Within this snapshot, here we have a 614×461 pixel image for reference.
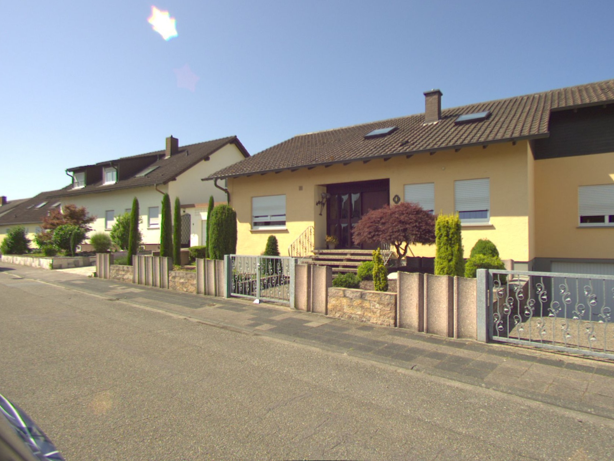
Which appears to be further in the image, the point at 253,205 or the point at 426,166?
the point at 253,205

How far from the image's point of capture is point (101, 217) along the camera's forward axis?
93.5ft

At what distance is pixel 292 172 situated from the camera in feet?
47.0

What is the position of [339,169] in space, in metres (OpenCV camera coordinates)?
(1.15, -2.03, 13.22)

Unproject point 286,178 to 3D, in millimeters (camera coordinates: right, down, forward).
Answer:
(-767, -1911, 14535)

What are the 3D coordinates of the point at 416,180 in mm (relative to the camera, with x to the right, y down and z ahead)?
(3423, -1512, 11766)

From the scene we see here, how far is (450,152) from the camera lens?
11.2 m

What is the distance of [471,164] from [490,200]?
1.16 meters

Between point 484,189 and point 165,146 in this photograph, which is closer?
point 484,189

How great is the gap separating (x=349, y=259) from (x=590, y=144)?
842cm

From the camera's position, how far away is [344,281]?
789 cm

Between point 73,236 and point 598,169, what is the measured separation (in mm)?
23514

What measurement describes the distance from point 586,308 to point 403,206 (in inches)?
300

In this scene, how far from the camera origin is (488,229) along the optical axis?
10549 millimetres

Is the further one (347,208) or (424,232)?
(347,208)

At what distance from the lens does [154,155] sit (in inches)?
1196

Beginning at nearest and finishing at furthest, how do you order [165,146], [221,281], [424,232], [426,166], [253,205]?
[424,232] → [221,281] → [426,166] → [253,205] → [165,146]

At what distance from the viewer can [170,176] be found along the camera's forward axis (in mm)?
24078

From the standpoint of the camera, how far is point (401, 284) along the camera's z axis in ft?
25.6

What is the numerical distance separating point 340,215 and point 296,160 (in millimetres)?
2631

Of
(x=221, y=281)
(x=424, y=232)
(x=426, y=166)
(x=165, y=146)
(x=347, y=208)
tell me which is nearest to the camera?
(x=424, y=232)

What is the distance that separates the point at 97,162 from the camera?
28363mm

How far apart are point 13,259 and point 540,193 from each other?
2900 cm
